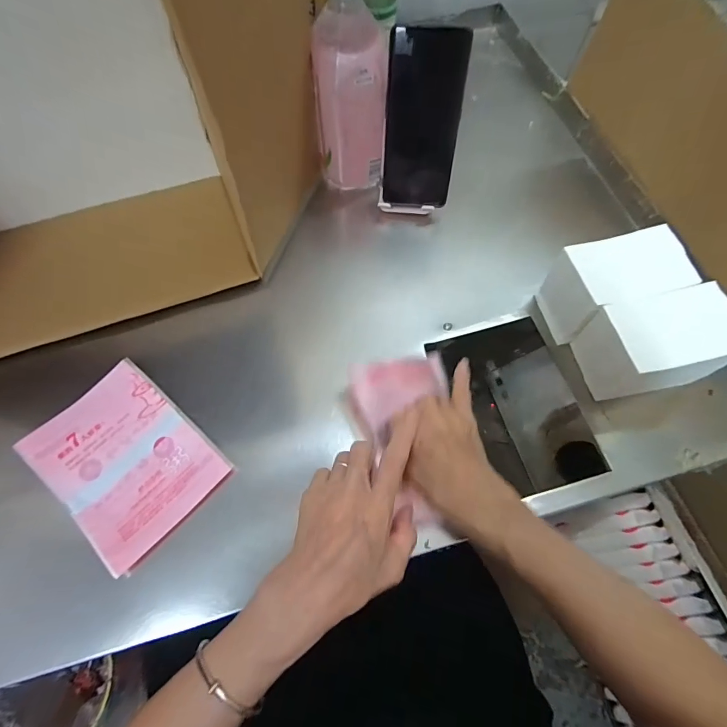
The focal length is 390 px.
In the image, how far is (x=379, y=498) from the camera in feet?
0.956

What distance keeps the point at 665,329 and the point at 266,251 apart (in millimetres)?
390

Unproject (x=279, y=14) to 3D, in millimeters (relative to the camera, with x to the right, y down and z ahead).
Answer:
(-69, -283, 335)

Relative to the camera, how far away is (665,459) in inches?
14.71

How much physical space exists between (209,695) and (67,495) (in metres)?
0.214

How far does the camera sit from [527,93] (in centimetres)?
58.1

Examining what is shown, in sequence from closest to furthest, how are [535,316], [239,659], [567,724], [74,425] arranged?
[239,659] → [74,425] → [535,316] → [567,724]

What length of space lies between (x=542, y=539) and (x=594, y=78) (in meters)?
0.535

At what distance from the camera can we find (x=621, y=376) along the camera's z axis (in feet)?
1.236

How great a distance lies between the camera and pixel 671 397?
39.4cm

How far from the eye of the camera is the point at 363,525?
281 millimetres

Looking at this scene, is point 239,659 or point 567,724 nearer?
point 239,659

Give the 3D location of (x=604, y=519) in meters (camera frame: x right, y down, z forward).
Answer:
(0.249, 0.162, 0.404)

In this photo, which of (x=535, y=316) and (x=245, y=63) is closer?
(x=245, y=63)

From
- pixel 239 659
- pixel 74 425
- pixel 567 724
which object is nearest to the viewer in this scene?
pixel 239 659

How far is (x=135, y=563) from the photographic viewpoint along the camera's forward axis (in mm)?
320

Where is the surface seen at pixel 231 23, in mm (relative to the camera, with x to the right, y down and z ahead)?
(-94, -241, 291)

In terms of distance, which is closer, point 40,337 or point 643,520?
point 643,520

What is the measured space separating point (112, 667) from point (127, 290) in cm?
64.8

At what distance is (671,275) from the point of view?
0.358m

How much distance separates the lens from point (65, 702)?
69.4 cm

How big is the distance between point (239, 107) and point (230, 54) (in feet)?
0.113

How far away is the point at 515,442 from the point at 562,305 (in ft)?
0.714
